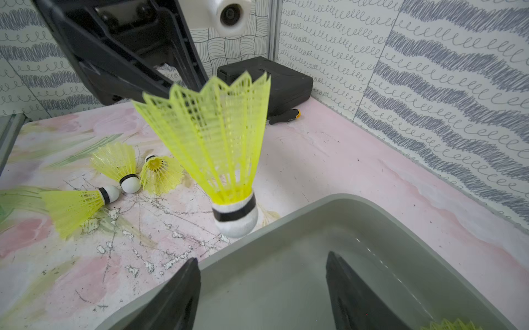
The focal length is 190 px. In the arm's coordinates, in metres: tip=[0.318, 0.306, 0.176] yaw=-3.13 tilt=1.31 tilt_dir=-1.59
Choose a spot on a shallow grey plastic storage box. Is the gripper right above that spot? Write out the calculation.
Shallow grey plastic storage box: at (263, 289)
Going straight down, the gripper lands at: (249, 329)
Offset right in the image ≈ 0.015 m
Offset up in the image ≈ 0.034 m
Image right, in the arm's axes = (cos(yaw), sin(yaw)) = (cos(-3.13), sin(-3.13)) = (-1.000, -0.012)
Image up, in the arm's axes = (-sin(yaw), cos(yaw)) = (0.012, -1.000)
Move = offset right × image right + offset up × image up = 0.015 × (-1.000, -0.012) + 0.034 × (0.012, -1.000) = (-0.015, -0.034) m
Goal = tip + move = (0.318, 0.306) + (-0.015, -0.034) = (0.303, 0.272) m
Distance to move = √((-0.015)² + (-0.034)²) = 0.037 m
Lined up (within 0.02 m)? 0.037 ≥ 0.02, so no
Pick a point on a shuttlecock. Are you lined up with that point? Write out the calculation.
Shuttlecock: at (113, 159)
Going straight down, the gripper lands at: (249, 329)
Offset right in the image ≈ -0.236 m
Offset up in the image ≈ 0.189 m
Image right, in the arm's axes = (cos(yaw), sin(yaw)) = (cos(-3.13), sin(-3.13)) = (-1.000, -0.012)
Image up, in the arm's axes = (-sin(yaw), cos(yaw)) = (0.012, -1.000)
Move = offset right × image right + offset up × image up = -0.236 × (-1.000, -0.012) + 0.189 × (0.012, -1.000) = (0.238, -0.186) m
Goal = tip + move = (0.318, 0.306) + (0.238, -0.186) = (0.556, 0.120) m
Distance to move = √(0.238² + (-0.186)²) = 0.302 m
Lined up (within 0.02 m)? 0.302 ≥ 0.02, so no
